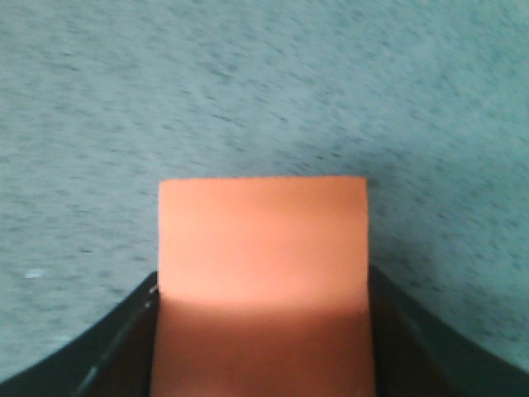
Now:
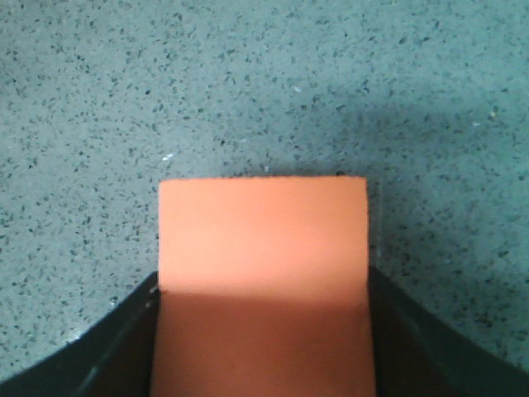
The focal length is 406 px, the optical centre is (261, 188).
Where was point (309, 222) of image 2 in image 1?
moved
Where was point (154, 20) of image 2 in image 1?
out of view
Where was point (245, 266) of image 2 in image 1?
moved
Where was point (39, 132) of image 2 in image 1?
out of view
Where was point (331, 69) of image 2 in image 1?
out of view
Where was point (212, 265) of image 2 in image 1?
moved
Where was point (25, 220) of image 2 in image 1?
out of view
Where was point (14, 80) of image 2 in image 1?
out of view
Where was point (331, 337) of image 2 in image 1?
on the gripper
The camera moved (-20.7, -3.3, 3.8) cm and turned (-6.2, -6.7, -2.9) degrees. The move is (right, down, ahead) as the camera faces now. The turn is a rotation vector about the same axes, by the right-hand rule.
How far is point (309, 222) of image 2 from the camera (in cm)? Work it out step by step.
Match in image 1: it moved, so can't triangulate
Depth by eye ≈ 9.7 cm
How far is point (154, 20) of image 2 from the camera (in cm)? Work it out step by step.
Match in image 1: out of view, so can't triangulate
Depth by eye ≈ 19.5 cm
